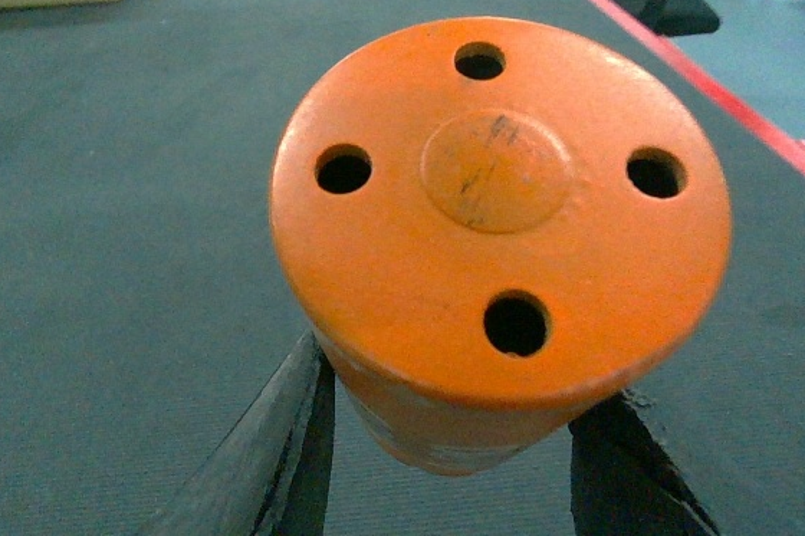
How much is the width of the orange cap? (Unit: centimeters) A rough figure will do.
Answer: 5cm or so.
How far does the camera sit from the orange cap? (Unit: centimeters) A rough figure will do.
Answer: Its depth is about 6cm.
